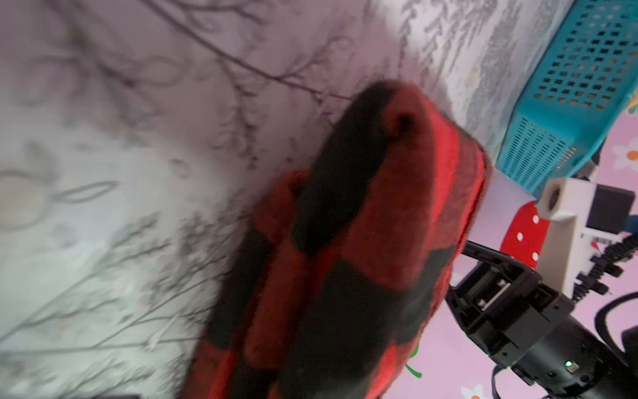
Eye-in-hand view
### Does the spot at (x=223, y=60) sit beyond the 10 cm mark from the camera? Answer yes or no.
No

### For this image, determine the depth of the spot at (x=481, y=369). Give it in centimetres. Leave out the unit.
69.6

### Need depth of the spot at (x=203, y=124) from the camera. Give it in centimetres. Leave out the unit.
6.7

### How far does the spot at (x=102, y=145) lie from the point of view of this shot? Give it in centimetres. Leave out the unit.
5.2

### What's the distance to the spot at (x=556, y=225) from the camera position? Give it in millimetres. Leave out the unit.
265

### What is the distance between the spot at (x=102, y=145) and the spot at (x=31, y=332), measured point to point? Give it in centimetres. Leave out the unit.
3.5

